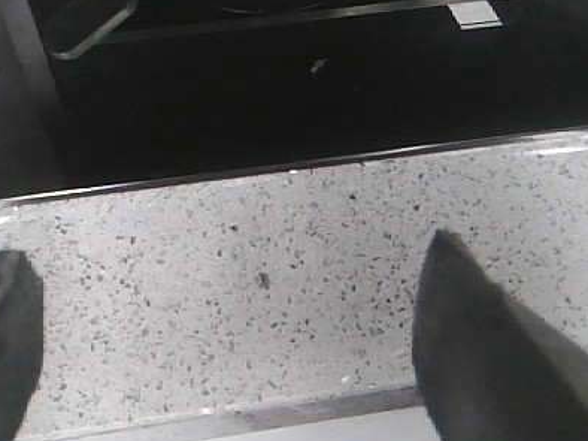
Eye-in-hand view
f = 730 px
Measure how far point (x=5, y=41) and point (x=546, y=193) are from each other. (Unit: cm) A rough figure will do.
around 23 centimetres
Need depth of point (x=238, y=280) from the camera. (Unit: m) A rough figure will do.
around 0.27 metres
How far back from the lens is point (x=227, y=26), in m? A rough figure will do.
around 0.31 metres
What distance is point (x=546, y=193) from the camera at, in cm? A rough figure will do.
around 29 centimetres
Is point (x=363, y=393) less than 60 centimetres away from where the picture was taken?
yes
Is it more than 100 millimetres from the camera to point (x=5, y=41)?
yes
